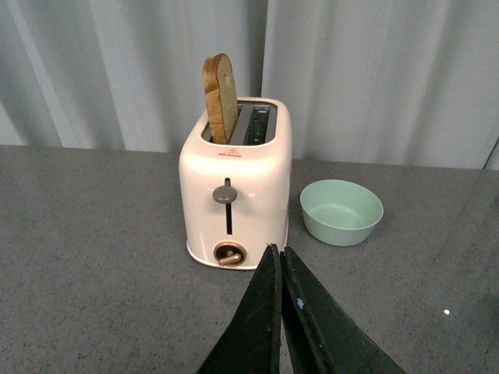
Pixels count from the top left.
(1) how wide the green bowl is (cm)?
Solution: 11.8 centimetres.
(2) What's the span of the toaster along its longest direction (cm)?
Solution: 17.9 centimetres.
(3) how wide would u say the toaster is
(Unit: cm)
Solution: 12.1 centimetres.
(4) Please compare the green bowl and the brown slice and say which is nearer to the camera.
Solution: The brown slice.
